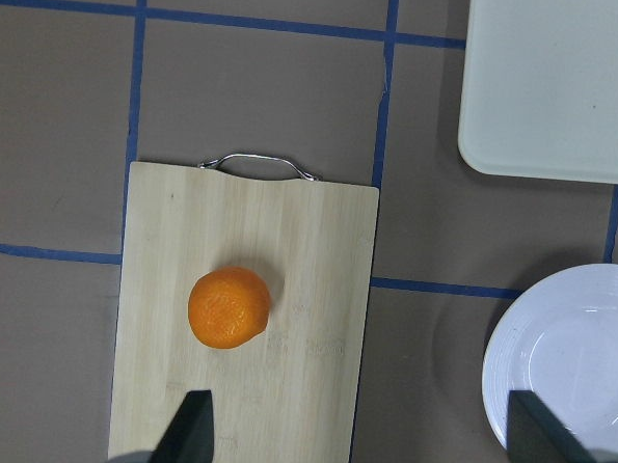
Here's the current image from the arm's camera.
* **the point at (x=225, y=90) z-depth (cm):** 47.3
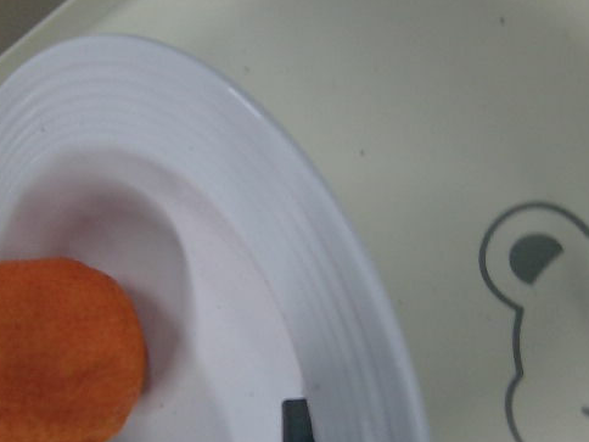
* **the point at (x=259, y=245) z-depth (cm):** 12.7
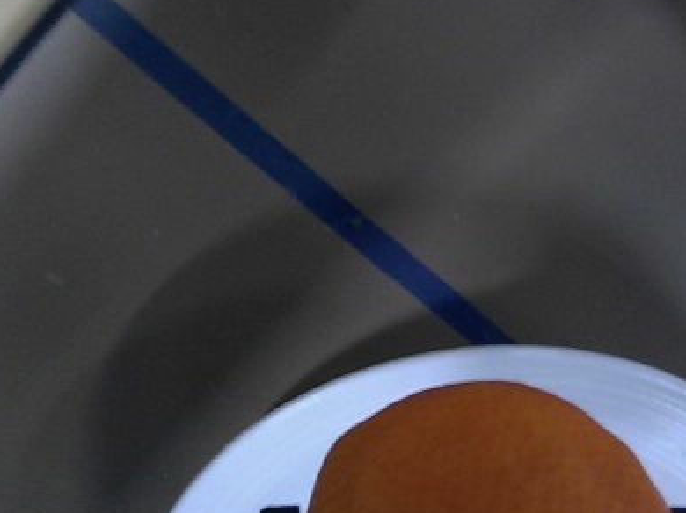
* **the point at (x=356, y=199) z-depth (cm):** 24.0
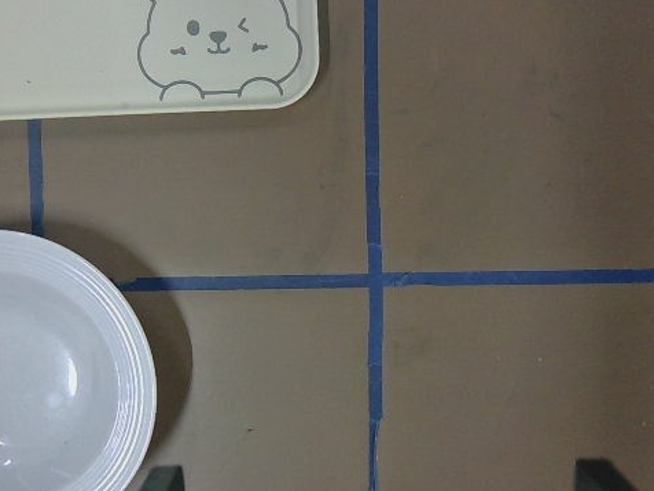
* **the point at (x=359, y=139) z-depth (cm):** 45.5
